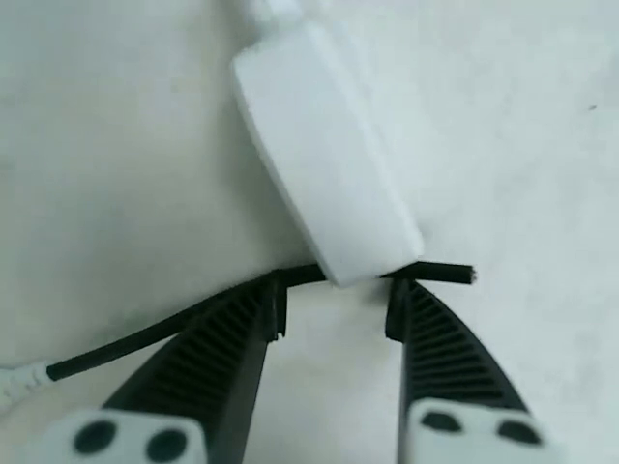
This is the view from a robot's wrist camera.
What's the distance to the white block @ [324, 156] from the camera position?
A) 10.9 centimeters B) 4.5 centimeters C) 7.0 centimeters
A) 10.9 centimeters

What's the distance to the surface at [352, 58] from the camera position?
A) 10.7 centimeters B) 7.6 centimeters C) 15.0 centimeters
A) 10.7 centimeters

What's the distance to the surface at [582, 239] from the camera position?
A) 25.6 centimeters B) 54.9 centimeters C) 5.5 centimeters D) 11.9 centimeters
D) 11.9 centimeters

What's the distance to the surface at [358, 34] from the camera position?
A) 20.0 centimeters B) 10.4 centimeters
B) 10.4 centimeters

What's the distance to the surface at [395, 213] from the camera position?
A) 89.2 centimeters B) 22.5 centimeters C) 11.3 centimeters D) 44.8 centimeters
C) 11.3 centimeters

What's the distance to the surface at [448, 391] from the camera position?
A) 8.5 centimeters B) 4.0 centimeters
A) 8.5 centimeters

